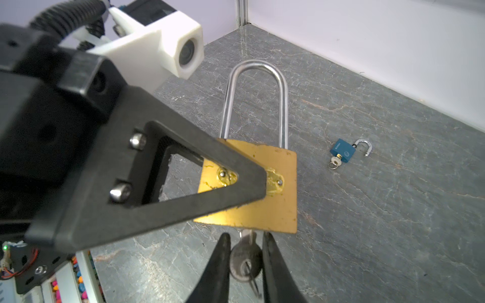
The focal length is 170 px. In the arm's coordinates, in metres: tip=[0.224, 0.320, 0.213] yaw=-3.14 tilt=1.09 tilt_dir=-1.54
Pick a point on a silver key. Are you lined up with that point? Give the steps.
Silver key: at (245, 258)
Spot straight below the gripper: (243, 242)
Gap right in the image ≈ 0.002 m
Gap up in the image ≈ -0.008 m
Image right, in the arm's axes = (cos(yaw), sin(yaw)) = (cos(-3.14), sin(-3.14)) = (-1.000, -0.002)
Image up, in the arm's axes = (-sin(yaw), cos(yaw)) = (0.002, -1.000)
Move = gap right * image right + gap up * image up = 0.002 * (-1.000, -0.002) + (-0.008) * (0.002, -1.000) = (-0.002, 0.008) m
New position = tip + move = (0.224, 0.320) + (-0.002, 0.008) = (0.222, 0.328) m
Distance to move = sqrt((-0.002)^2 + 0.008^2) = 0.008 m
Lined up (within 0.02 m)? 0.008 < 0.02, so yes
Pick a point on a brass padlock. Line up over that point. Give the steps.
Brass padlock: at (262, 207)
Spot straight below the gripper: (243, 242)
Gap right in the image ≈ 0.011 m
Gap up in the image ≈ 0.014 m
Image right, in the arm's axes = (cos(yaw), sin(yaw)) = (cos(-3.14), sin(-3.14)) = (-1.000, -0.002)
Image up, in the arm's axes = (-sin(yaw), cos(yaw)) = (0.002, -1.000)
Move = gap right * image right + gap up * image up = 0.011 * (-1.000, -0.002) + 0.014 * (0.002, -1.000) = (-0.011, -0.014) m
New position = tip + move = (0.224, 0.320) + (-0.011, -0.014) = (0.213, 0.306) m
Distance to move = sqrt((-0.011)^2 + (-0.014)^2) = 0.018 m
Already lined up (within 0.02 m)? 0.018 < 0.02, so yes
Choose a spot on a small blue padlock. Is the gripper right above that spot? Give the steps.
Small blue padlock: at (342, 149)
Spot straight below the gripper: (243, 242)
Gap right in the image ≈ 0.189 m
Gap up in the image ≈ 0.176 m
Image right, in the arm's axes = (cos(yaw), sin(yaw)) = (cos(-3.14), sin(-3.14)) = (-1.000, -0.002)
Image up, in the arm's axes = (-sin(yaw), cos(yaw)) = (0.002, -1.000)
Move = gap right * image right + gap up * image up = 0.189 * (-1.000, -0.002) + 0.176 * (0.002, -1.000) = (-0.189, -0.176) m
New position = tip + move = (0.224, 0.320) + (-0.189, -0.176) = (0.035, 0.144) m
Distance to move = sqrt((-0.189)^2 + (-0.176)^2) = 0.258 m
Lined up (within 0.02 m)? 0.258 >= 0.02, so no
